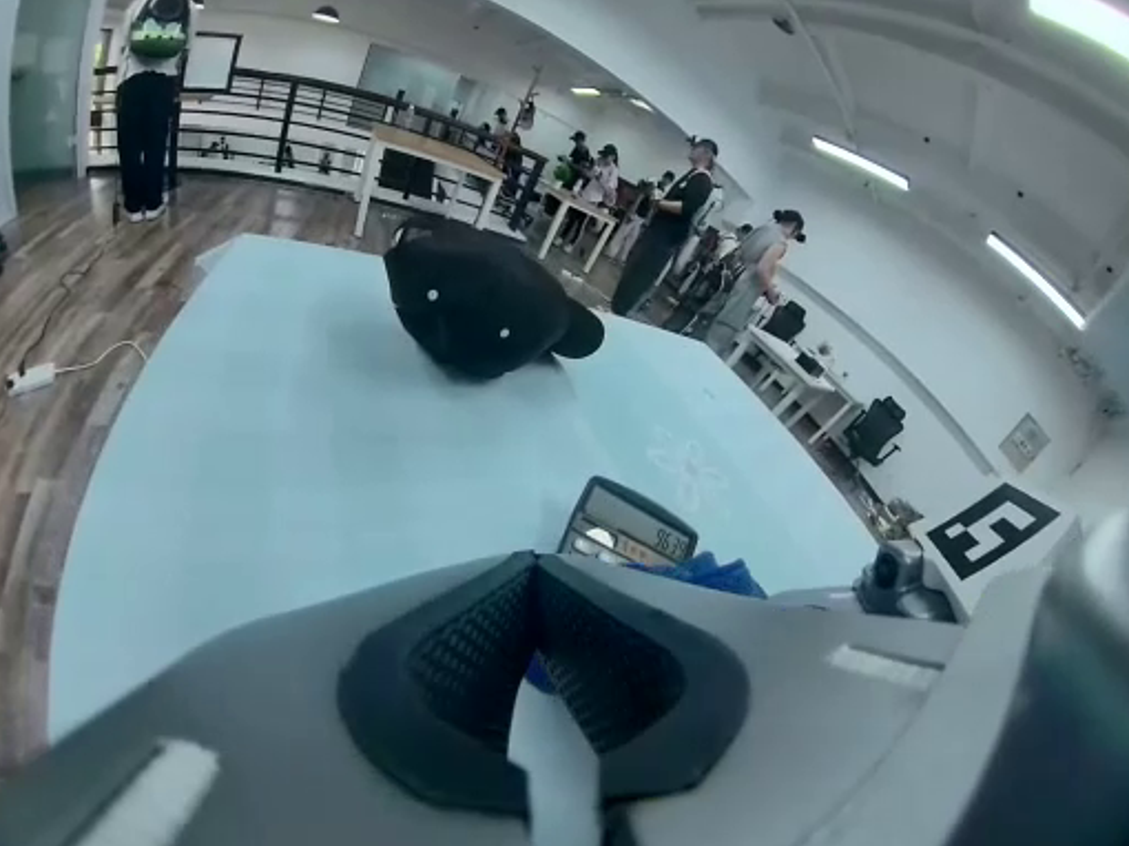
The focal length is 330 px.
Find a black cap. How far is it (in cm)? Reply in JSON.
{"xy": [477, 302], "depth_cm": 27.0}
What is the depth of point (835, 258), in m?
3.589
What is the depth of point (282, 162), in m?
2.248
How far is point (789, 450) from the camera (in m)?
0.685
